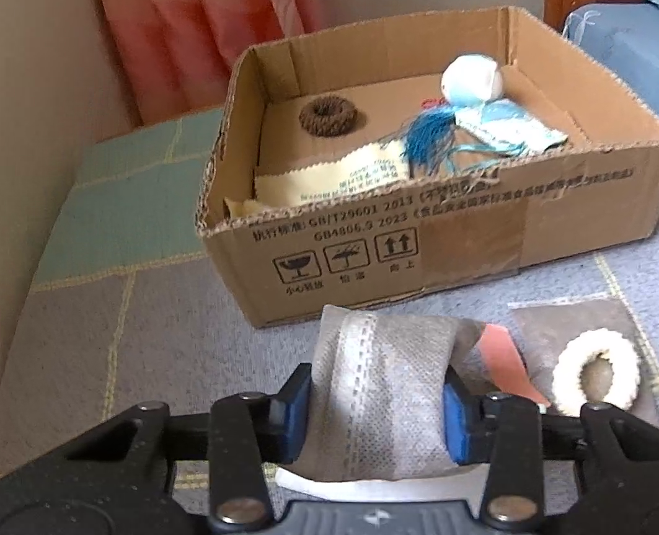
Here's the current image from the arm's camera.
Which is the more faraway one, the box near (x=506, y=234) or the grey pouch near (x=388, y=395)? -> box
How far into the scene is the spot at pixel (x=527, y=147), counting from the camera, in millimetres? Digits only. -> 261
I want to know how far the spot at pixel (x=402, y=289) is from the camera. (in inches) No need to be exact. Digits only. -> 10
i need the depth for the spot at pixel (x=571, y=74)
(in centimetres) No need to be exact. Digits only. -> 29
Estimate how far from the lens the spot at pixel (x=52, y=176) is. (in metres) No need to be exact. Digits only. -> 0.40
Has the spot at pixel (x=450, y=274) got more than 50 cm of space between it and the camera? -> no
